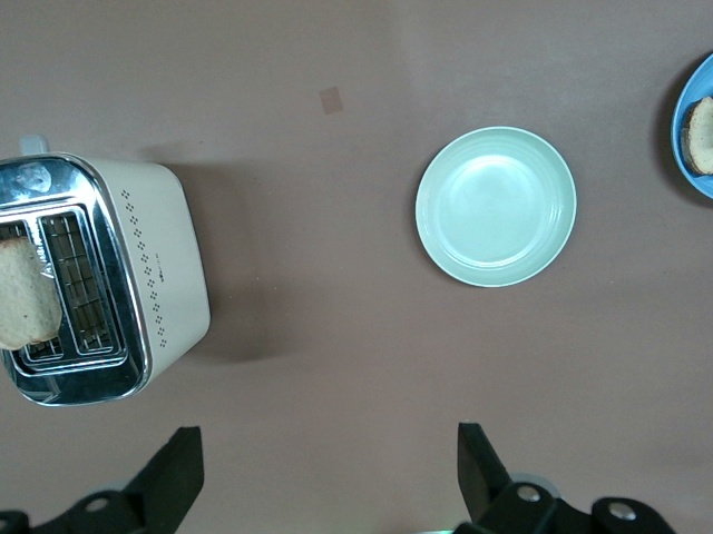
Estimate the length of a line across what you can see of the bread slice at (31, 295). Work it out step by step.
True size ≈ 9.8 cm
Edge pixels: (31, 243), (31, 344)
Size in the image = 344 - 243 = 101 px
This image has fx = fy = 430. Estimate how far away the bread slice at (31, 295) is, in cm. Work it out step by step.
Depth = focal length × true size / size in the image = 430 × 9.8 / 101 = 41.7 cm
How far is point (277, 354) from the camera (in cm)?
61.4
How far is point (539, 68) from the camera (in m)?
0.526
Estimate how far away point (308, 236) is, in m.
0.579
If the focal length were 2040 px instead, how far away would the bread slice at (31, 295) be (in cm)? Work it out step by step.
Depth = focal length × true size / size in the image = 2040 × 9.8 / 101 = 197.9 cm
